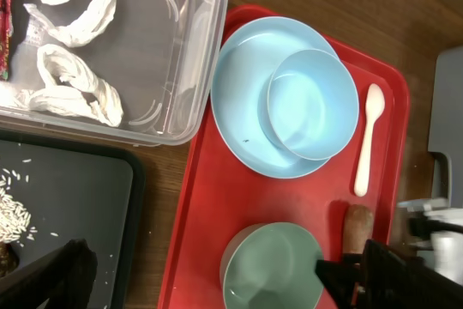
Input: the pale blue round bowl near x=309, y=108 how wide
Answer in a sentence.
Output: I'd say 4 inches.
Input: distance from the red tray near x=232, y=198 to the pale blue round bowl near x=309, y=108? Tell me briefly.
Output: Approximately 6 inches.
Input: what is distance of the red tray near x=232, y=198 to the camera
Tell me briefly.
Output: Maybe 13 inches.
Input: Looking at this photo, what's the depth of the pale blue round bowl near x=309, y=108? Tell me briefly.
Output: 14 inches or so.
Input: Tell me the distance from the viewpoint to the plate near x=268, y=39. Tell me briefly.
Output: Close to 13 inches.
